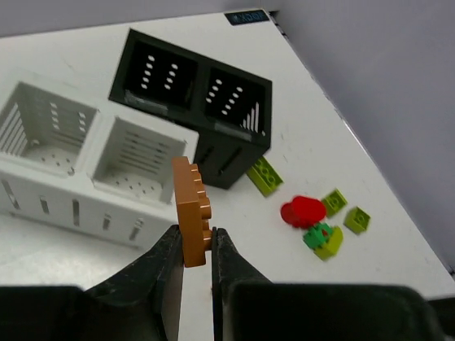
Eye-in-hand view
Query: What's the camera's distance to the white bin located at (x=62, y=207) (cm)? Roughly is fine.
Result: ~31 cm
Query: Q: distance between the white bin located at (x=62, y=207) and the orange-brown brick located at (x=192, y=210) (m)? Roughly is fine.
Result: ~0.23 m
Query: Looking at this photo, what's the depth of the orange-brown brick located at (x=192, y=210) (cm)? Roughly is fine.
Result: ~13 cm
